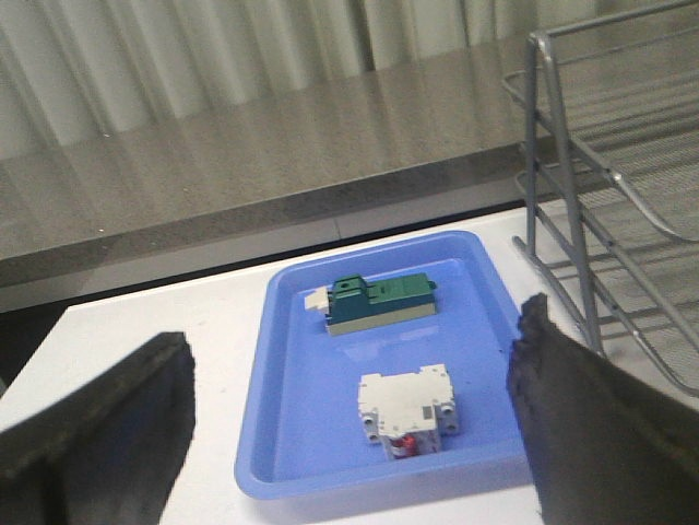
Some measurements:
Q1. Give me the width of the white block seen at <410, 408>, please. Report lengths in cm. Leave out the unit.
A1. 7.4

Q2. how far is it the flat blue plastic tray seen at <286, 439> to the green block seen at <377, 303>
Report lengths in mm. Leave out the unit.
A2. 165

